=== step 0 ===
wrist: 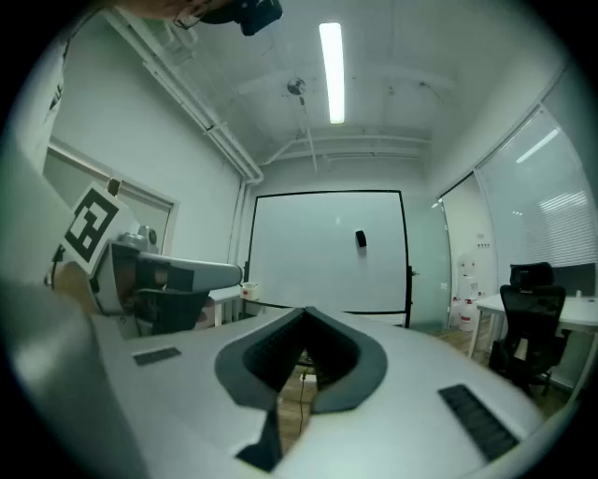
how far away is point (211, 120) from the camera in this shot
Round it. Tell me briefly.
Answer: That's 126 centimeters.
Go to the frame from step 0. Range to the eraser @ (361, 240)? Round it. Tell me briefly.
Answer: That's 88 centimeters.
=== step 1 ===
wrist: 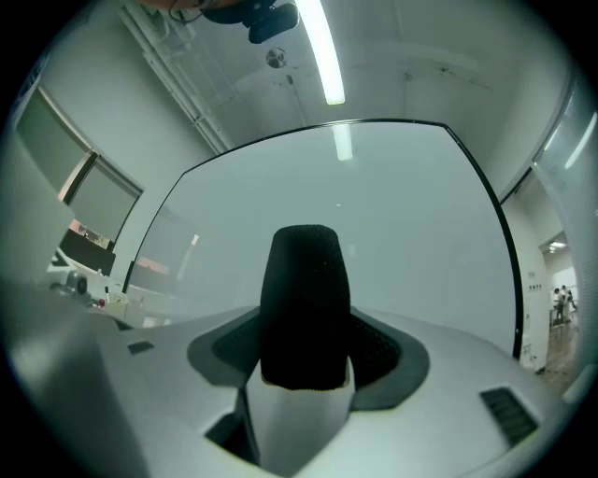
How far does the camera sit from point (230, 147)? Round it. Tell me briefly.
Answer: 160 centimeters.
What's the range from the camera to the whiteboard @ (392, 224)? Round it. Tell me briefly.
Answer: About 16 centimeters.
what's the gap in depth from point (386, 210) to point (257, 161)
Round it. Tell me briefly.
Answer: by 16 centimeters
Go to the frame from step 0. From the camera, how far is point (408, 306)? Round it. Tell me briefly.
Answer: 76 centimeters from the camera.
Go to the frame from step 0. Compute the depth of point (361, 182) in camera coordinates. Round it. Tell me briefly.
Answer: 237 centimeters.
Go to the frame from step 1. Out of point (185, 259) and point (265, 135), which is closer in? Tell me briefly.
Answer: It looks like point (185, 259) is nearer.
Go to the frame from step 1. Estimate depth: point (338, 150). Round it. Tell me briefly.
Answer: It's 26 centimeters away.
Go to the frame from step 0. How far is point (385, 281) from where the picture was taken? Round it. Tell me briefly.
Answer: The depth is 82 centimeters.
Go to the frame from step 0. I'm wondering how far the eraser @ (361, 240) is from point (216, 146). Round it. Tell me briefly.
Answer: I'd say 221 centimeters.
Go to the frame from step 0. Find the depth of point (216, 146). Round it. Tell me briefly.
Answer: The camera is 163 centimeters from point (216, 146).
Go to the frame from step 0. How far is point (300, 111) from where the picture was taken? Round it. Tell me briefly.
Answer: Around 173 centimeters.
